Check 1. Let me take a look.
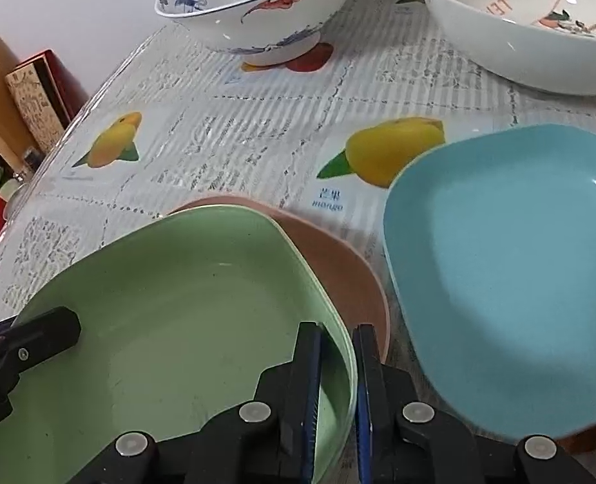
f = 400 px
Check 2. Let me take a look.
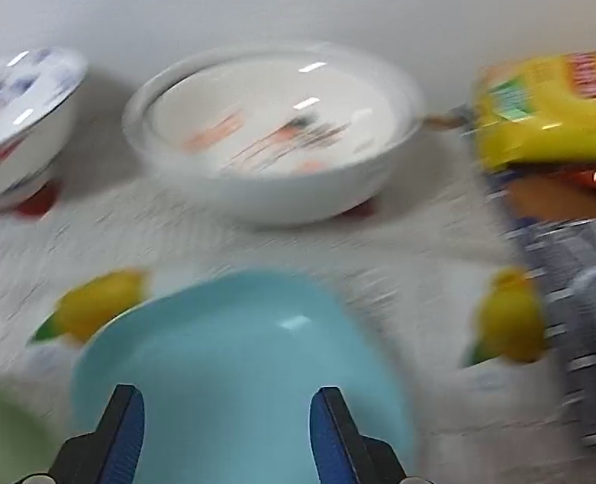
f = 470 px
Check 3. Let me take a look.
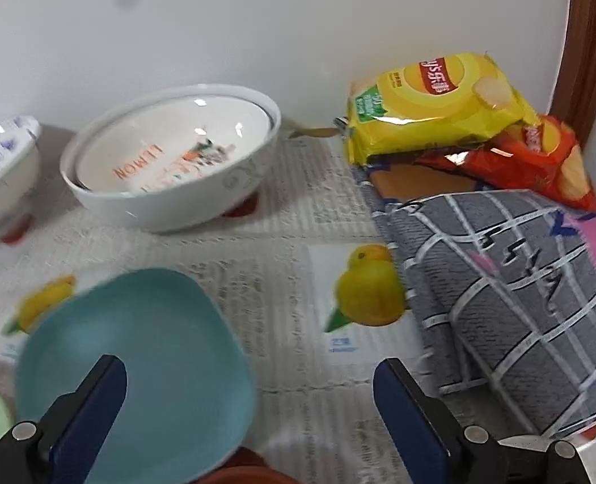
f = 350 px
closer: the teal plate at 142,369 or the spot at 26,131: The teal plate at 142,369.
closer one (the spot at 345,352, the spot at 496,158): The spot at 345,352.
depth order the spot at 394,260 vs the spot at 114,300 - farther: The spot at 394,260.
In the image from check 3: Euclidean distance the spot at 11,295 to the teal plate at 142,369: 15.7 centimetres.
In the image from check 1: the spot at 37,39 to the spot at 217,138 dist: 58.3 centimetres.
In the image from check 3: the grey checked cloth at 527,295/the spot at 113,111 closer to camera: The grey checked cloth at 527,295.
